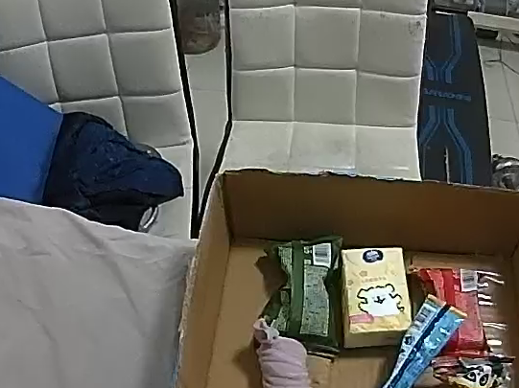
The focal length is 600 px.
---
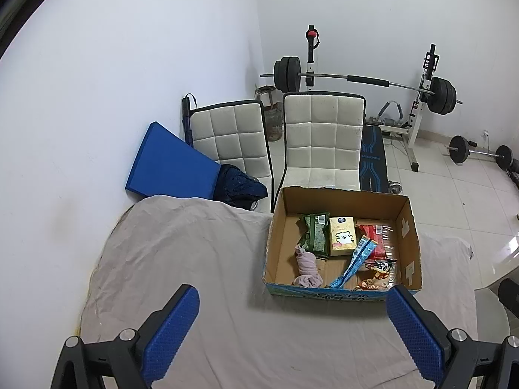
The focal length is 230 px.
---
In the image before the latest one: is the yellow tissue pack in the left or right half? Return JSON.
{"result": "right"}
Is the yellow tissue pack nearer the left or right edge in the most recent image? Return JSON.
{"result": "right"}
